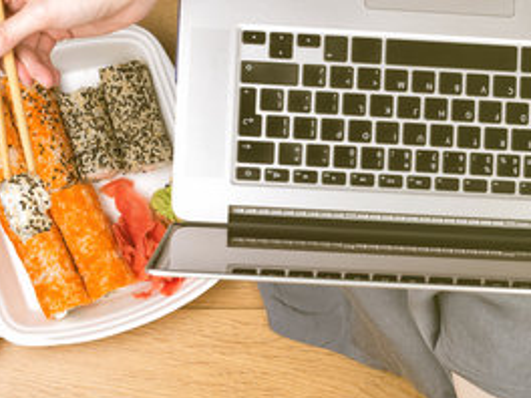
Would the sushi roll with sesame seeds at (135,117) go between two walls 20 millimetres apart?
Nope
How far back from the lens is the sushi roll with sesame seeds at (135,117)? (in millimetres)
The distance from the camera to the sushi roll with sesame seeds at (135,117) is 931 millimetres.
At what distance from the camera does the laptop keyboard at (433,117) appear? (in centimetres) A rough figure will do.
The laptop keyboard at (433,117) lies at roughly 75 centimetres from the camera.
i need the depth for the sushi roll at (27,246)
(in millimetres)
The distance from the camera to the sushi roll at (27,246) is 916 millimetres.
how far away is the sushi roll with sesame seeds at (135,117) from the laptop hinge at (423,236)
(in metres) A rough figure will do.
The vector from the laptop hinge at (423,236) to the sushi roll with sesame seeds at (135,117) has a length of 0.31 metres.
